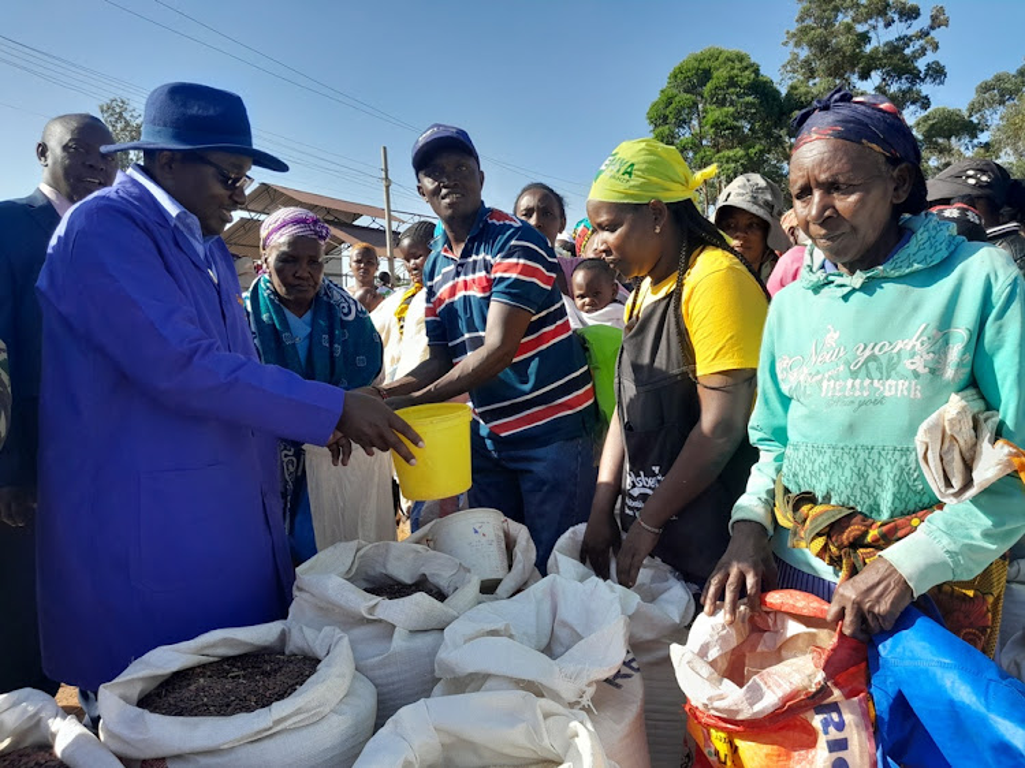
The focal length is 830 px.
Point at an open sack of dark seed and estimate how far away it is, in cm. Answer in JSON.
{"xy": [242, 701], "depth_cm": 131.7}
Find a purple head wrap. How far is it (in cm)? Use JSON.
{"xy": [858, 125], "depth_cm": 137.2}
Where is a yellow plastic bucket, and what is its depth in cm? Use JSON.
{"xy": [436, 451], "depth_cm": 190.3}
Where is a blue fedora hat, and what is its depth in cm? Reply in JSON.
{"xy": [197, 125], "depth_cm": 169.2}
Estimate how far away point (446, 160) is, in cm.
234.7
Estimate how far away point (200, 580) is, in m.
1.644
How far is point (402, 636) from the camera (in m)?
1.528
